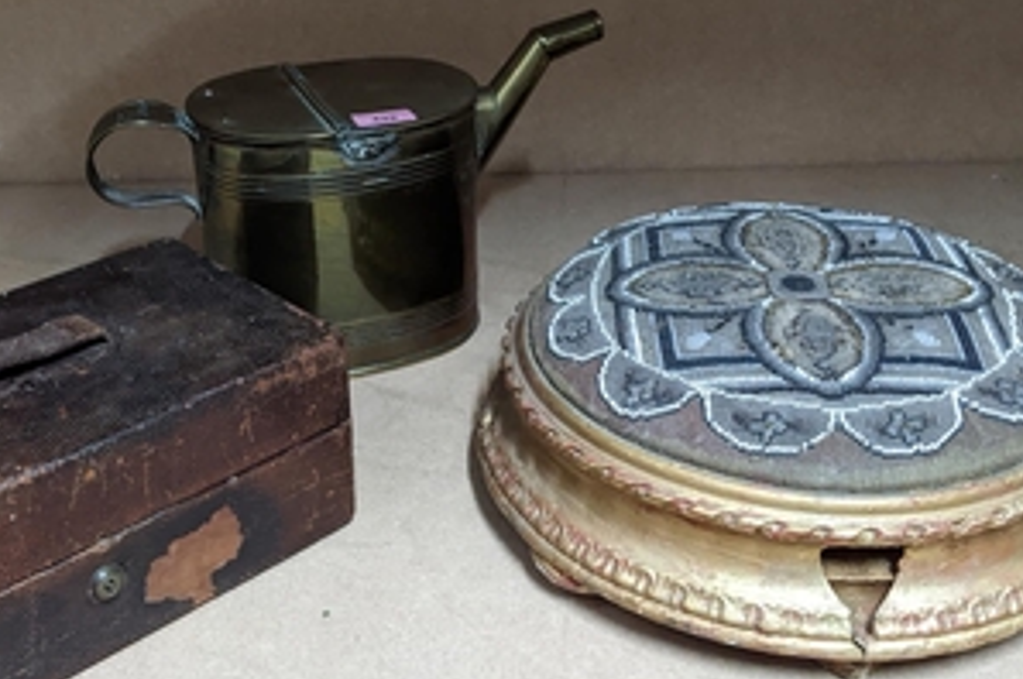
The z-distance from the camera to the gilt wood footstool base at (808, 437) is 82.0 cm.
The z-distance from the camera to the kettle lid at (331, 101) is 108.9 cm.
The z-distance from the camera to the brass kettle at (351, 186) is 105.7 cm.
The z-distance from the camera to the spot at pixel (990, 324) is 88.5 cm.
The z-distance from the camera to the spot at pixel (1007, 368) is 85.7 cm.
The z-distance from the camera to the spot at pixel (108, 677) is 88.0 cm.
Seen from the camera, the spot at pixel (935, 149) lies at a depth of 145.6 cm.
